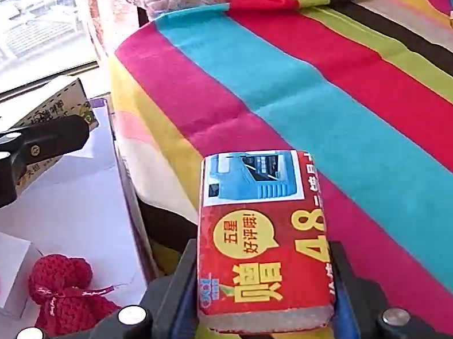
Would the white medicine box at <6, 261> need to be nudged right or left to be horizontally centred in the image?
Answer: right
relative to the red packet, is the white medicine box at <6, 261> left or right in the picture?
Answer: left
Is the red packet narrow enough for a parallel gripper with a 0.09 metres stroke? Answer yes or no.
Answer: Yes
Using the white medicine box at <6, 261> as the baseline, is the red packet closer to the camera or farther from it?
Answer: closer
